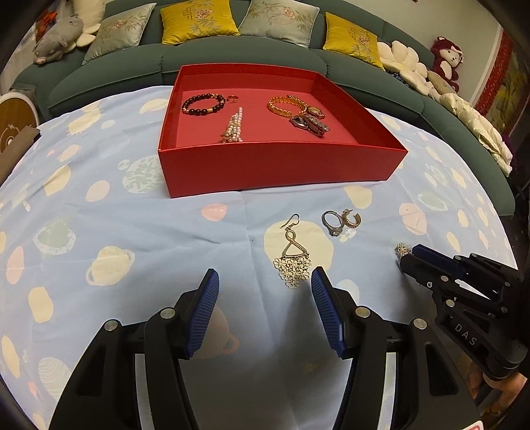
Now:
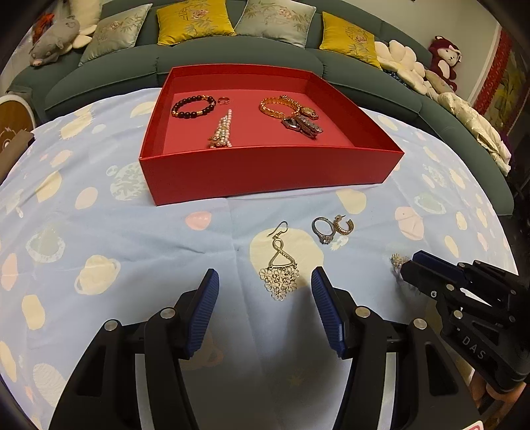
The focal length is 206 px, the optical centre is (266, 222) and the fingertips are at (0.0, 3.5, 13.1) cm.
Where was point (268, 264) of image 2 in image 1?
[281, 254]
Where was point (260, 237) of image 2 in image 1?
[273, 229]
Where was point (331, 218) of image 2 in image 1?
[339, 212]
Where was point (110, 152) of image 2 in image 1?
[121, 147]
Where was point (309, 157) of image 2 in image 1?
[317, 154]
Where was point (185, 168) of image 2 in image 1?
[202, 160]
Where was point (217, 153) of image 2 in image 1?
[230, 147]
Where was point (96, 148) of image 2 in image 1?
[107, 143]
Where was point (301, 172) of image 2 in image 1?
[312, 167]
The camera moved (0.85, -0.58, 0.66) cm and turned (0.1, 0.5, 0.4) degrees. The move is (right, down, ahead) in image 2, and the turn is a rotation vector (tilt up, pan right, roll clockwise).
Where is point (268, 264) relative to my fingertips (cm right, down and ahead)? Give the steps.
In image 1: (281, 254)
Lens distortion: too large to triangulate
Depth: about 13.9 cm
Right of the camera = (x - centre x) * depth / focal length = (268 - 266) * 13.9 / 206 = 0.1 cm
Down from the camera = (y - centre y) * depth / focal length = (264 - 222) * 13.9 / 206 = 2.8 cm
From the fingertips = (right, down, depth) - fingertips = (0.1, 2.8, 13.9) - (0.0, 3.5, 13.1) = (0.1, -0.7, 0.8) cm
Between the fingers? maybe
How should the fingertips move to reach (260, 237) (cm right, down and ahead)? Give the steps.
In image 1: (273, 229)
Lens distortion: small
Without the rotation = (273, 229) rotated by (-0.1, -0.5, -0.4) degrees = (271, 229)
Parallax in x = 271 - 260 = 11 px
Pixels from centre = 271 - 266 = 5 px
Depth = (focal length * move right - pixels from centre * move ahead) / parallax = (206 * 0.85 - 5 * 0.66) / 11 = (175.1 - 3.3) / 11 = 171.8 / 11 = 15.6 cm
Right of the camera = (x - centre x) * depth / focal length = (260 - 266) * 15.6 / 206 = -0.5 cm
Down from the camera = (y - centre y) * depth / focal length = (237 - 222) * 15.6 / 206 = 1.1 cm
From the fingertips = (right, down, depth) - fingertips = (-0.5, 1.1, 15.6) - (0.0, 3.5, 13.1) = (-0.5, -2.4, 2.5) cm
Between the fingers? no
